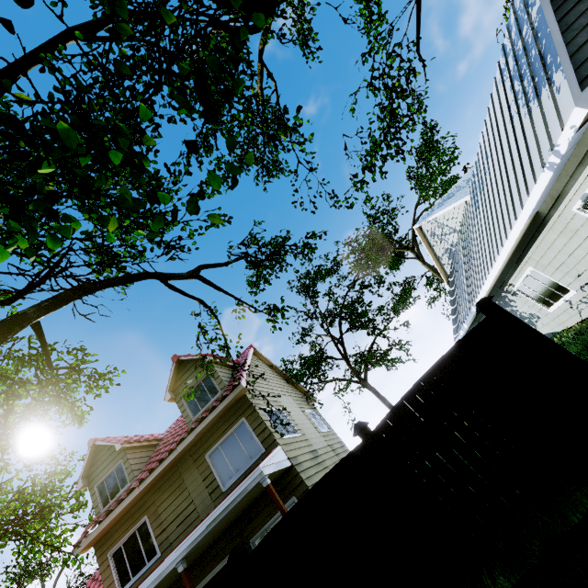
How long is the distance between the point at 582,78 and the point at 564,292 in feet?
21.1

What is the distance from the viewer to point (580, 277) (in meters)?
8.30

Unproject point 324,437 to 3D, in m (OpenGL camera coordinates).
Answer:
(1.51, -7.05, -14.41)

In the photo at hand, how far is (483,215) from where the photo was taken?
36.2 ft

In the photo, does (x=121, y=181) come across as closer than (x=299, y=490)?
Yes

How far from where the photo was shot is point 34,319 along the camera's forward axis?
530cm

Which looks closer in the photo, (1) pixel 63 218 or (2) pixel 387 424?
(1) pixel 63 218

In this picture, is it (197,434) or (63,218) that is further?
(197,434)

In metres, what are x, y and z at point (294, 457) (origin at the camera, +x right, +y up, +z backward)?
(0.02, -5.56, -10.03)

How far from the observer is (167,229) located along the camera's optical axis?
7309 mm

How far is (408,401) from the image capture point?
15.2 feet

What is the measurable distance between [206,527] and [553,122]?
1225 centimetres

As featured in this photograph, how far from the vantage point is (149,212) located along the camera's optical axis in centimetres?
709

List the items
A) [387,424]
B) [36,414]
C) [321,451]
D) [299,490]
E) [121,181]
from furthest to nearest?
[321,451], [299,490], [36,414], [121,181], [387,424]

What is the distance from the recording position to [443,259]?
66.9ft

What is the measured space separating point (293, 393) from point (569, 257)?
12923 millimetres

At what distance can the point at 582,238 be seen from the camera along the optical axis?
23.9 feet

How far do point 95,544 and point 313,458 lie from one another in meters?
8.74

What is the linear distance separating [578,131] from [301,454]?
11.4m

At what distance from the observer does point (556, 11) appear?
20.0 feet

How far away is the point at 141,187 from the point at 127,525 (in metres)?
11.9

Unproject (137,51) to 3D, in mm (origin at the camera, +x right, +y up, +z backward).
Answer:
(-3332, 5150, -6254)

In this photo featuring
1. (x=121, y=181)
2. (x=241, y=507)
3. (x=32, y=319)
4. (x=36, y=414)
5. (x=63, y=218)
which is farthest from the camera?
(x=241, y=507)
